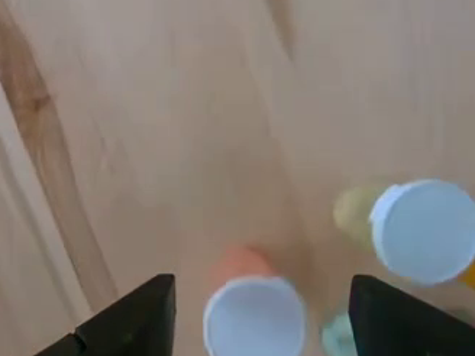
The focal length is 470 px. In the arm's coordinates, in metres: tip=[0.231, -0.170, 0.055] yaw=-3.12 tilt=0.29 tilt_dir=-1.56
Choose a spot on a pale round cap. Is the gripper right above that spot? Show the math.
Pale round cap: pixel (257, 313)
Spot straight below the gripper: (268, 289)
Error right in the image ~ -0.002 m
Error up in the image ~ -0.006 m
Image right, in the arm's axes = (cos(yaw), sin(yaw)) = (cos(-3.12), sin(-3.12)) = (-1.000, -0.022)
Image up, in the arm's axes = (-sin(yaw), cos(yaw)) = (0.022, -1.000)
Move = error right * image right + error up * image up = -0.002 * (-1.000, -0.022) + (-0.006) * (0.022, -1.000) = (0.002, 0.006) m
Target = tip + move = (0.231, -0.170) + (0.002, 0.006) = (0.233, -0.164) m
Length of the move = sqrt(0.002**2 + 0.006**2) = 0.006 m
Lined up (within 0.02 m)? 0.006 < 0.02, so yes
